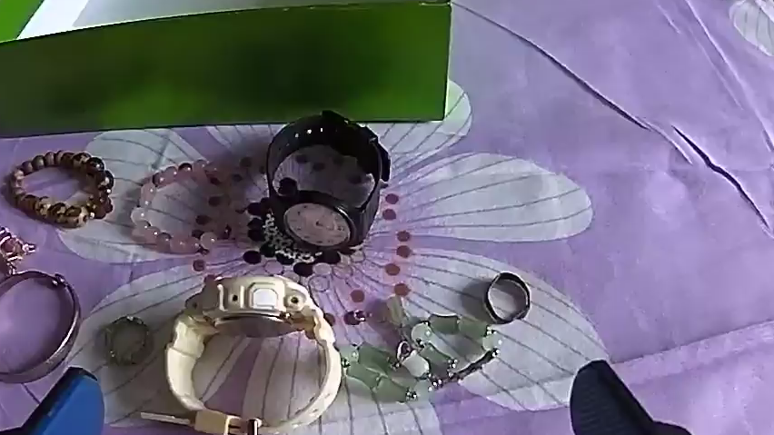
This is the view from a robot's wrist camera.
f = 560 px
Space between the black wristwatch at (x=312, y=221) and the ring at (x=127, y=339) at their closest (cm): 7 cm
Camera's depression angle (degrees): 54°
